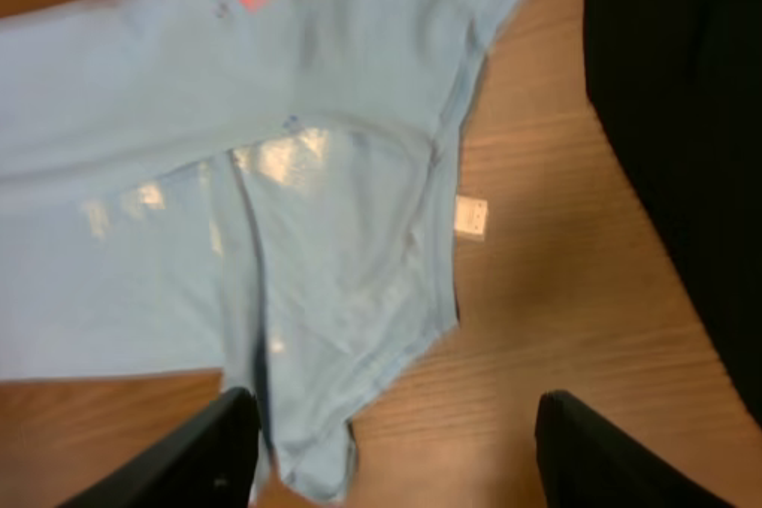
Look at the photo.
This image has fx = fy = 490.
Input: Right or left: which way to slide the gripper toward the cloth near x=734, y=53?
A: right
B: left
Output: A
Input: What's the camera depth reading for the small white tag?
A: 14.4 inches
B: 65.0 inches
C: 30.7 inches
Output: A
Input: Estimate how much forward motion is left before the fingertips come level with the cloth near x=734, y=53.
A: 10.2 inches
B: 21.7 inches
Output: A
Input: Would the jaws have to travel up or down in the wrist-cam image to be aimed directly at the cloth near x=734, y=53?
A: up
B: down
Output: A
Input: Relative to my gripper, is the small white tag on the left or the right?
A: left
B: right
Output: B
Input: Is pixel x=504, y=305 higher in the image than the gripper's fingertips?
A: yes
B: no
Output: A
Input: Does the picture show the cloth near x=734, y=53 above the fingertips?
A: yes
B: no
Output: A
